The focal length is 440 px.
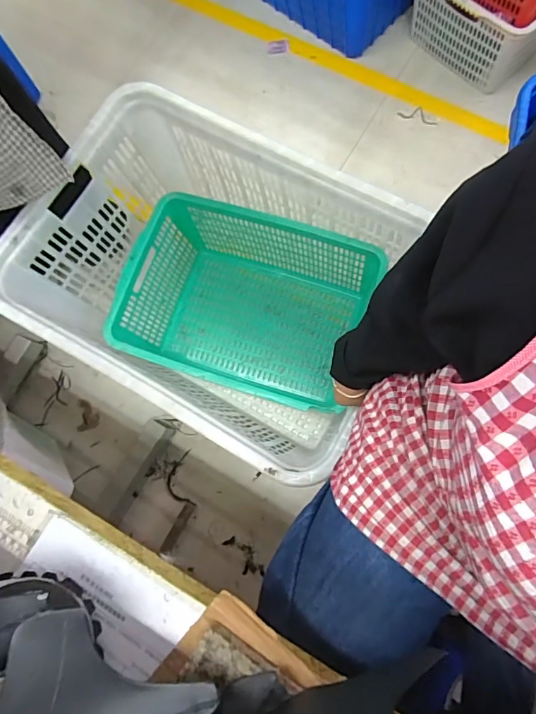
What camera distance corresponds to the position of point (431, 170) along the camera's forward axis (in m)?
1.252

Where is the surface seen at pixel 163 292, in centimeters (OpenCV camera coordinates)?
(-27.3, -17.7, 121.8)

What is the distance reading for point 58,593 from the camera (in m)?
0.422

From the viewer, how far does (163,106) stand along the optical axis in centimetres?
97.9

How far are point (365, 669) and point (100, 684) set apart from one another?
25.7 centimetres

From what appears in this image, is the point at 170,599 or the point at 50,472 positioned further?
the point at 50,472

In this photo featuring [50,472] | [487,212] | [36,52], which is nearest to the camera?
[487,212]

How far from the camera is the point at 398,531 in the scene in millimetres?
458

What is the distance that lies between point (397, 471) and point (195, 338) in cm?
86.7

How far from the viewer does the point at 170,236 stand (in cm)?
114.3

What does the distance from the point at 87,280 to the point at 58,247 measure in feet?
0.495

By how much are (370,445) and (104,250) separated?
0.932 meters

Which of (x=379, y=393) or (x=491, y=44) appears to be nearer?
(x=379, y=393)

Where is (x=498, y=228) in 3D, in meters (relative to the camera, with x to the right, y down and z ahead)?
(0.108, -0.060, 0.191)

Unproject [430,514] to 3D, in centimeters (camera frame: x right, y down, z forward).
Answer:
(17.6, 16.7, 45.1)

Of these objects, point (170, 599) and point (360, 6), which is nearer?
point (170, 599)

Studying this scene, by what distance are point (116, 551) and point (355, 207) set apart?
75.6 centimetres

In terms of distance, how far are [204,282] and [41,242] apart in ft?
1.388

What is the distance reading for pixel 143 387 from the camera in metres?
0.830

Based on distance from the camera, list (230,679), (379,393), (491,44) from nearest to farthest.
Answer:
(230,679), (379,393), (491,44)

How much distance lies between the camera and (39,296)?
3.484 feet

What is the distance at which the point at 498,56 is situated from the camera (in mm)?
1165

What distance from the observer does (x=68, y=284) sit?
1.113 m
